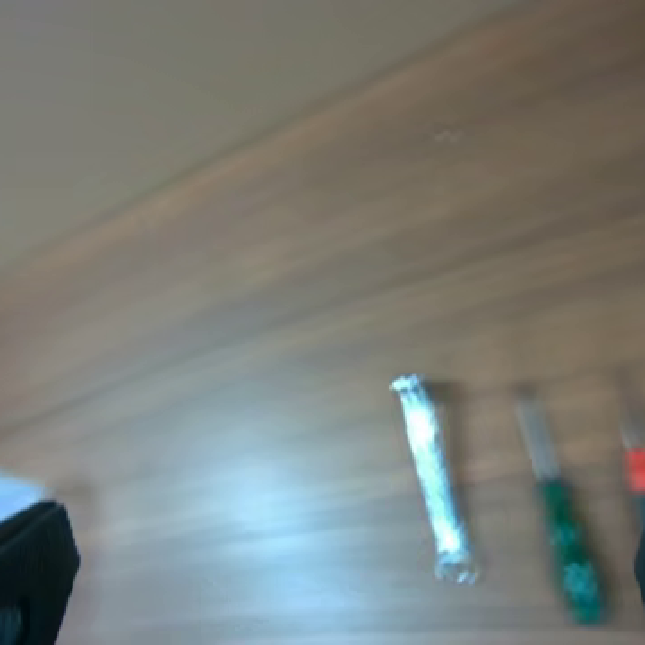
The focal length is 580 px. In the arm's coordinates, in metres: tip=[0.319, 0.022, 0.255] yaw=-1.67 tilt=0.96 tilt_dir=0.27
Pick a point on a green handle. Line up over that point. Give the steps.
Green handle: at (577, 572)
Spot straight below the gripper: (581, 575)
Offset right in the picture ≈ -0.001 m
Offset up in the picture ≈ 0.002 m
Picture right, in the arm's axes = (cos(yaw), sin(yaw)) = (cos(-1.67), sin(-1.67)) = (-0.099, -0.995)
Picture up, in the arm's axes = (-sin(yaw), cos(yaw)) = (0.995, -0.099)
Move = offset right × picture right + offset up × picture up = -0.001 × (-0.099, -0.995) + 0.002 × (0.995, -0.099) = (0.002, 0.001) m
Target = tip + move = (0.319, 0.022) + (0.002, 0.001) = (0.321, 0.023) m
Length of the move = √(0.002² + 0.001²) = 0.002 m
Already lined up (within 0.02 m)? 0.002 < 0.02, so yes
